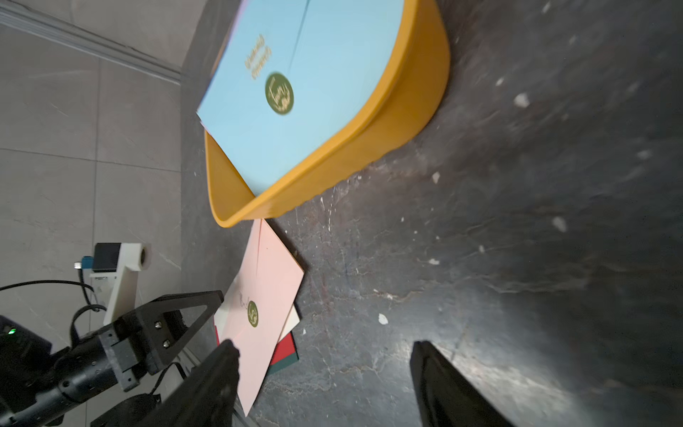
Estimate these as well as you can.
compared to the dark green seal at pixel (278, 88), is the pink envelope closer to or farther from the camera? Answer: farther
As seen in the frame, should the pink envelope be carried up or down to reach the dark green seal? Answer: up
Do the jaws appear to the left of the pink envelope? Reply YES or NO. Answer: NO
